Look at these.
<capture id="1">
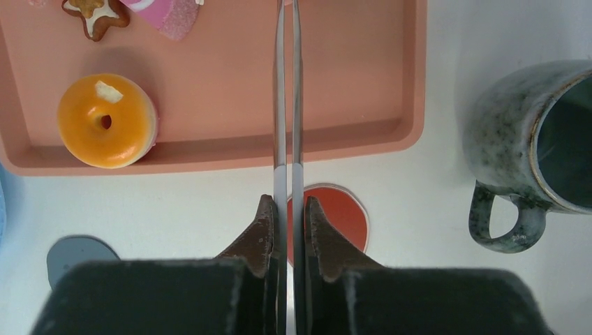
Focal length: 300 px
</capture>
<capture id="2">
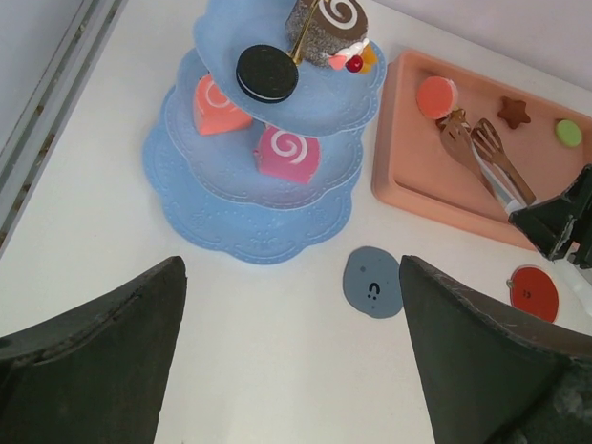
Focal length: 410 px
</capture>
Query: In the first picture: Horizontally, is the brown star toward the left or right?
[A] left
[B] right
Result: A
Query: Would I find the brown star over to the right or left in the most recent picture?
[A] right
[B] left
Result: A
